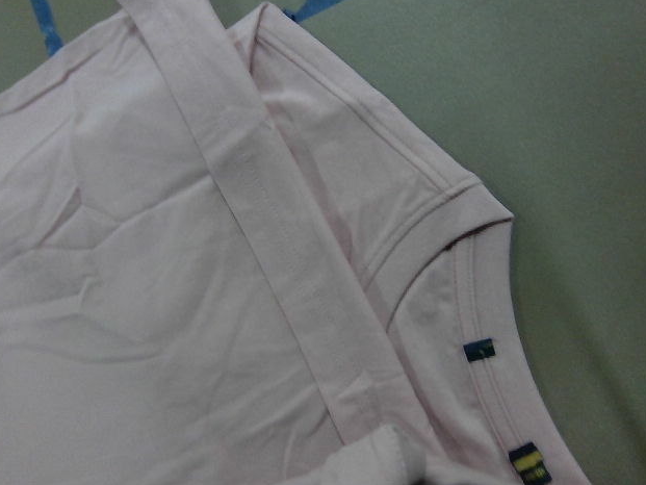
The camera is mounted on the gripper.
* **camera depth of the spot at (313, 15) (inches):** 9.4
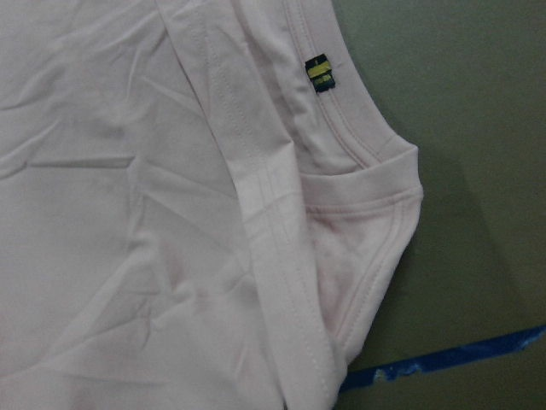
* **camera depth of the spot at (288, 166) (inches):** 8.2
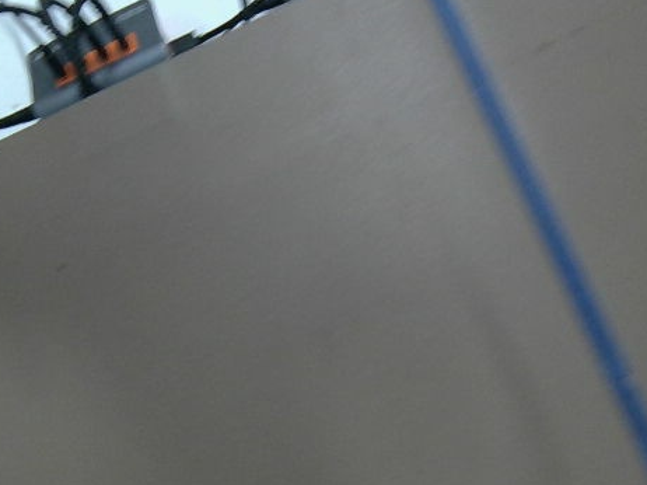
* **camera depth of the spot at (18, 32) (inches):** 18.2
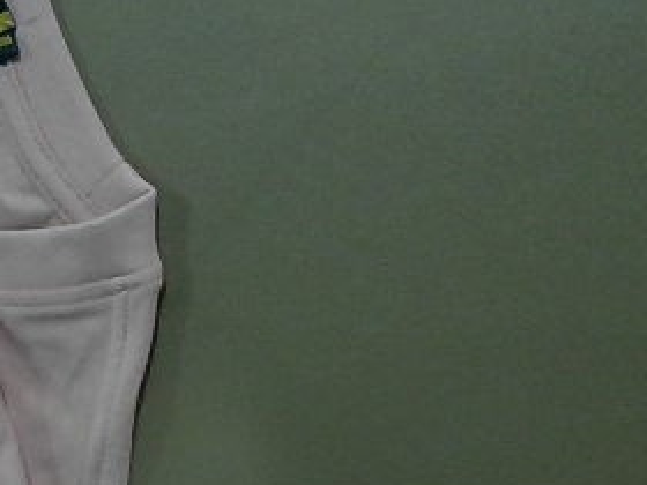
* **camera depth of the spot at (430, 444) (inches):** 10.8
